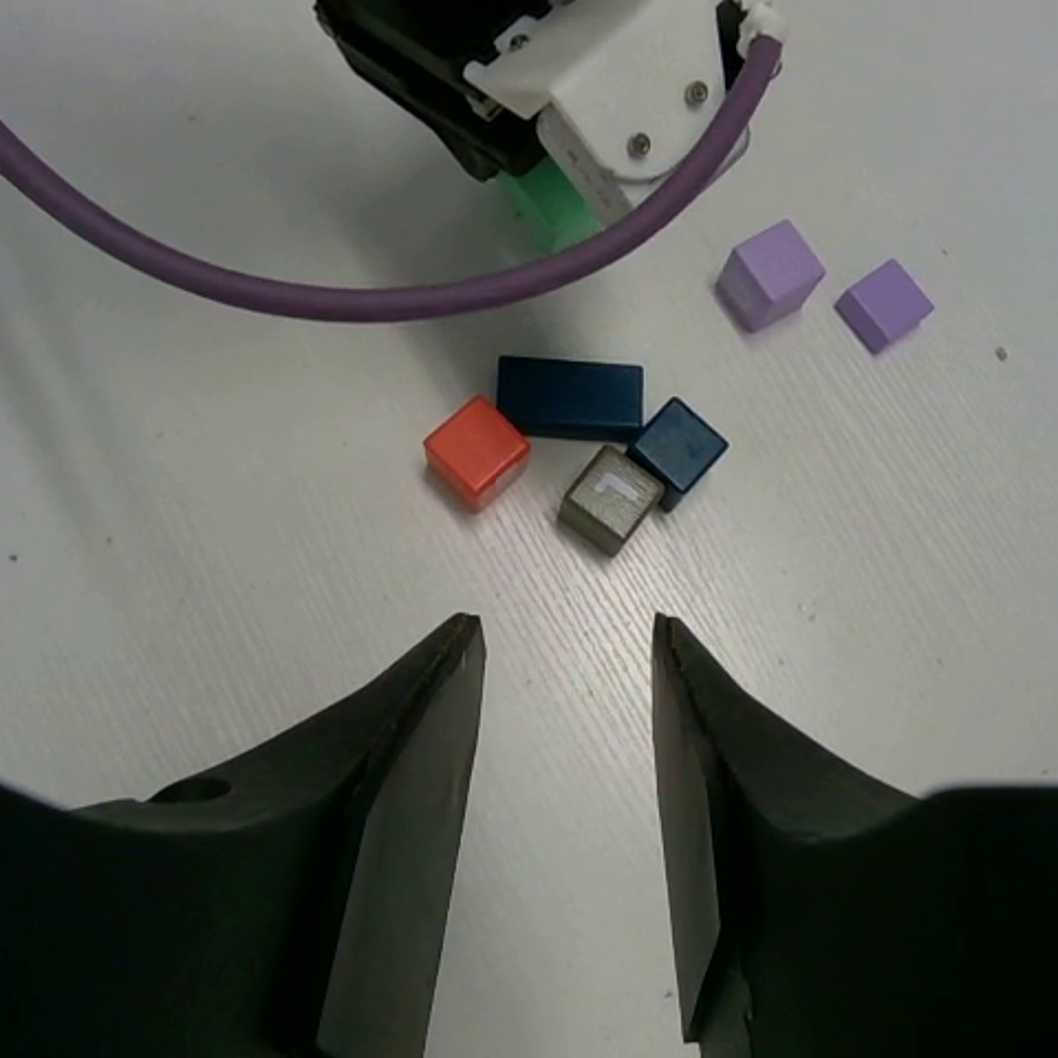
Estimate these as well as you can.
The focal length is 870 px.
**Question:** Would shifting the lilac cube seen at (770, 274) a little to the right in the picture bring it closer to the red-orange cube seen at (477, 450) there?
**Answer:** no

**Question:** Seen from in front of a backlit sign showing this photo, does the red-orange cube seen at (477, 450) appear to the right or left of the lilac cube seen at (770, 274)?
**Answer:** left

